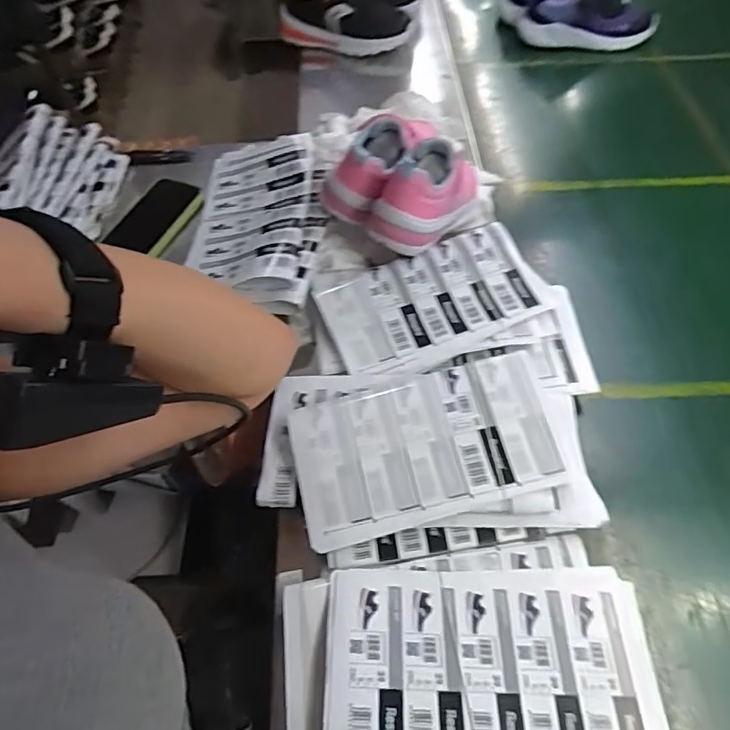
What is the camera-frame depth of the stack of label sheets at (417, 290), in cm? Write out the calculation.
Edges: (333, 343), (531, 270)
Physical span parallel to the image plane: about 23.5 cm
Span in pixels = sqrt((531 - 333)^2 + (343 - 270)^2) = 211 px
Focal length: about 540 px
Distance from the camera = focal length * physical span / span in pixels = 540 * 23.5 / 211 = 60.1 cm
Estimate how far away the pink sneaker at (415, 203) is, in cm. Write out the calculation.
Edges: (460, 148), (381, 244)
Physical span parallel to the image plane: about 14.4 cm
Span in pixels = sqrt((460 - 381)^2 + (244 - 148)^2) = 124 px
Distance from the camera = focal length * physical span / span in pixels = 540 * 14.4 / 124 = 62.7 cm
